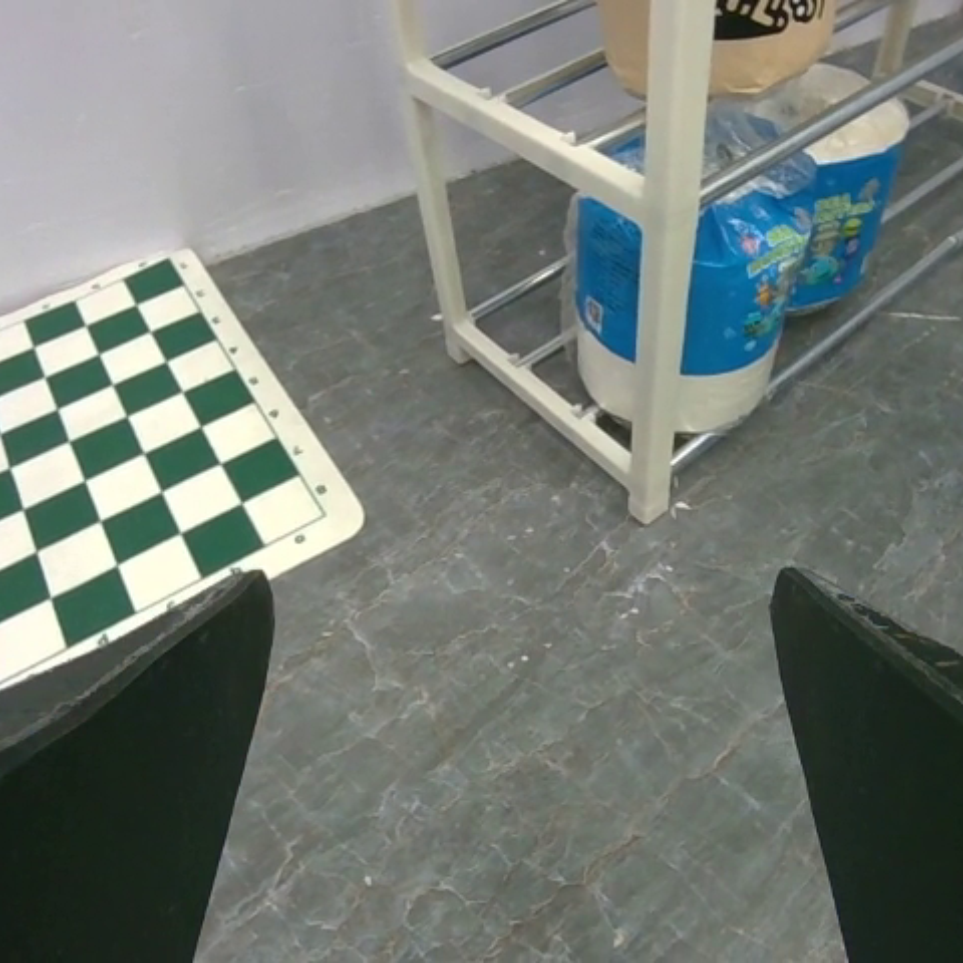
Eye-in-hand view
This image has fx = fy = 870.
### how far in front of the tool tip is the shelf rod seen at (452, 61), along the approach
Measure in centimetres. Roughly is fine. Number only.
35

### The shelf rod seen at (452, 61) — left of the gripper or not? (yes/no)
yes

